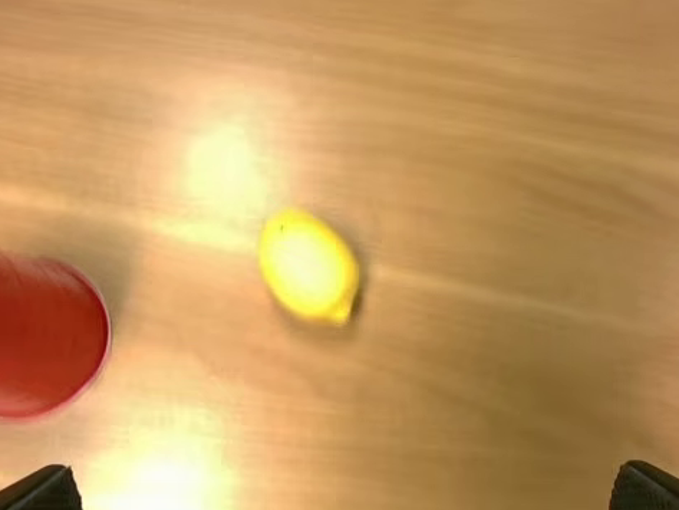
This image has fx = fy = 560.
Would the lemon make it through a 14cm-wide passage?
yes
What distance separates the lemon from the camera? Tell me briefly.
Looks like 29.6cm.
